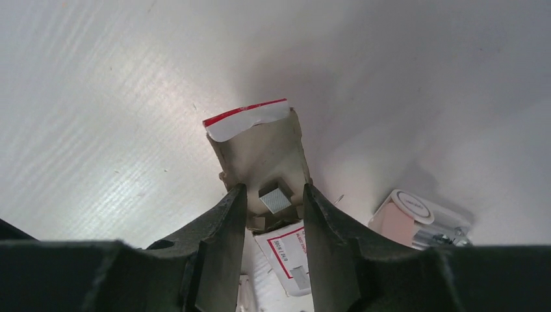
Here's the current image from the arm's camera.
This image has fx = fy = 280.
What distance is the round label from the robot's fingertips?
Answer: 78 millimeters.
